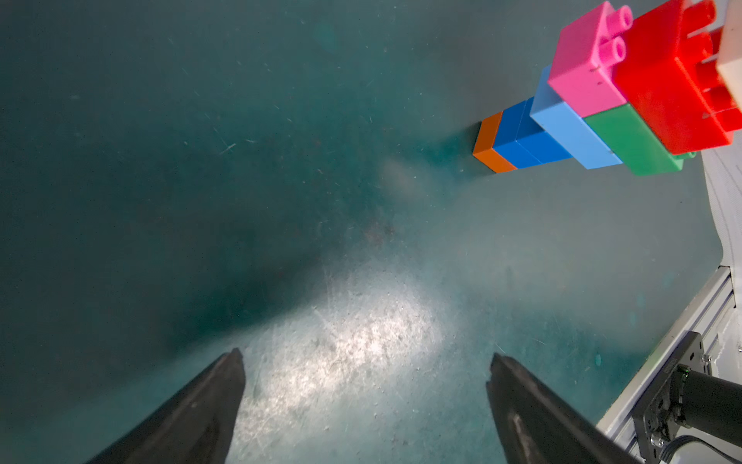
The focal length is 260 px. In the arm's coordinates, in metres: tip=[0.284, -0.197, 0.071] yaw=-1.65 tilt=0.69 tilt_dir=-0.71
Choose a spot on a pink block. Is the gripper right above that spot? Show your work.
Pink block: pixel (591, 49)
Where the gripper would land: (322, 327)
Gap right in the picture ≈ 0.081 m
Gap up in the picture ≈ 0.117 m
Picture right, in the arm's axes = (cos(yaw), sin(yaw)) = (cos(-1.65), sin(-1.65)) = (-0.079, -0.997)
Picture up, in the arm's axes = (-sin(yaw), cos(yaw)) = (0.997, -0.079)
Move = gap right · picture right + gap up · picture up = 0.081 · (-0.079, -0.997) + 0.117 · (0.997, -0.079) = (0.110, -0.090) m
New position = tip + move = (0.284, -0.197) + (0.110, -0.090) = (0.394, -0.287) m
Distance to move = √(0.110² + (-0.090)²) = 0.142 m
Lined up (within 0.02 m)? 0.142 ≥ 0.02, so no
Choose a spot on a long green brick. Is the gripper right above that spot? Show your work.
Long green brick: pixel (619, 126)
Where the gripper would land: (322, 327)
Gap right in the picture ≈ 0.114 m
Gap up in the picture ≈ 0.095 m
Picture right, in the arm's axes = (cos(yaw), sin(yaw)) = (cos(-1.65), sin(-1.65)) = (-0.079, -0.997)
Picture up, in the arm's axes = (-sin(yaw), cos(yaw)) = (0.997, -0.079)
Move = gap right · picture right + gap up · picture up = 0.114 · (-0.079, -0.997) + 0.095 · (0.997, -0.079) = (0.086, -0.121) m
New position = tip + move = (0.284, -0.197) + (0.086, -0.121) = (0.370, -0.318) m
Distance to move = √(0.086² + (-0.121)²) = 0.148 m
Lined up (within 0.02 m)? 0.148 ≥ 0.02, so no
